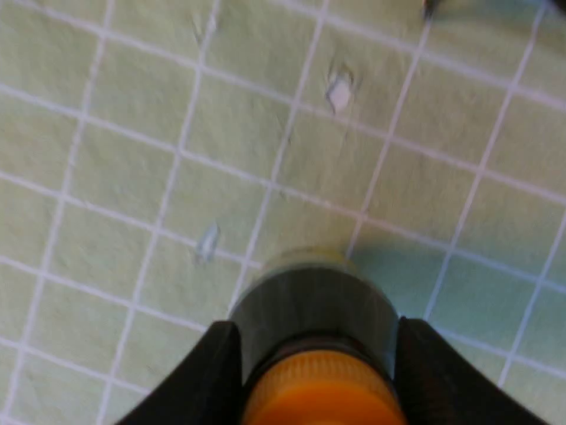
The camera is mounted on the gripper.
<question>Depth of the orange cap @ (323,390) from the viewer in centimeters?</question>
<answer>9.1 centimeters.</answer>
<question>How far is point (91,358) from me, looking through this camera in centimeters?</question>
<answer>27.9 centimeters.</answer>
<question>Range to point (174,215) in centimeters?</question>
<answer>26.9 centimeters.</answer>
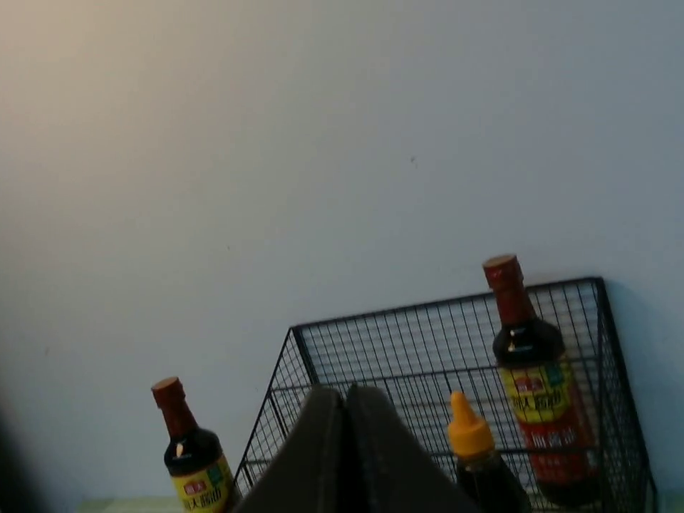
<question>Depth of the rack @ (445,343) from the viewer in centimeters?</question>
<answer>67.2 centimeters.</answer>
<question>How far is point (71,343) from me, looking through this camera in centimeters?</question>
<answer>87.5 centimeters.</answer>
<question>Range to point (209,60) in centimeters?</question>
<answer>65.7 centimeters.</answer>
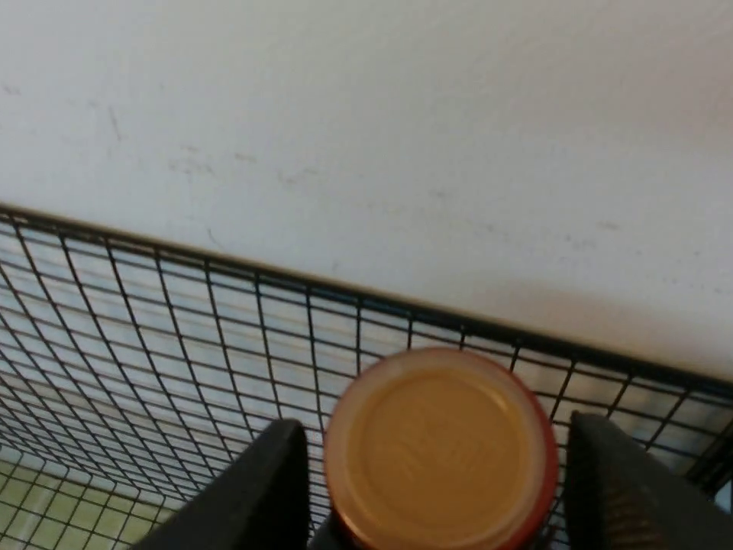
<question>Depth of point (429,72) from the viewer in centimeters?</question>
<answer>12.7 centimeters.</answer>
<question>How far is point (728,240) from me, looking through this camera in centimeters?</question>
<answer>13.6 centimeters.</answer>
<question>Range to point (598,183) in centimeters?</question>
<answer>13.4 centimeters.</answer>
